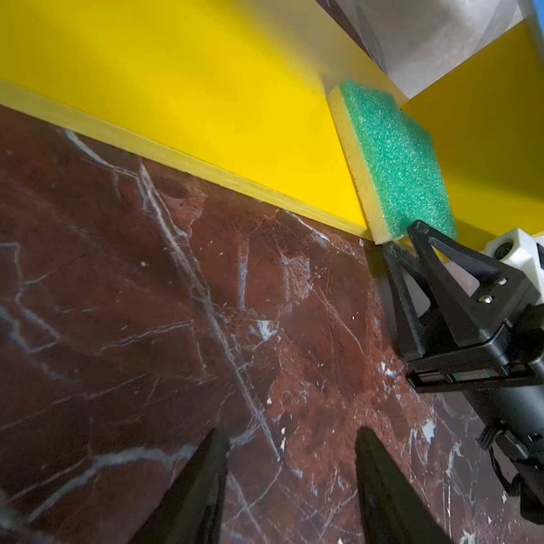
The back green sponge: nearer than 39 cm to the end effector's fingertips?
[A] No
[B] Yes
B
